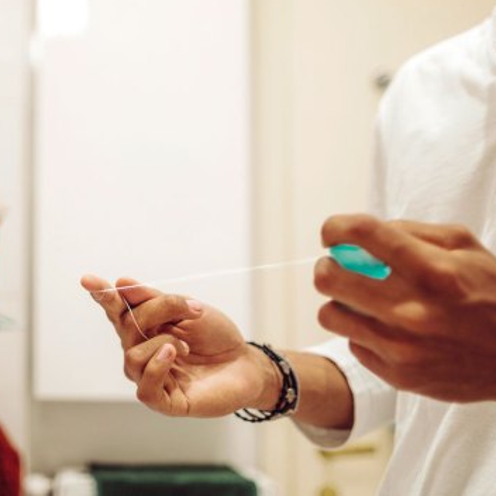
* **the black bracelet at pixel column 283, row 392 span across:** 2.4 inches.
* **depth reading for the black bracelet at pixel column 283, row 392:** 46.0 inches.
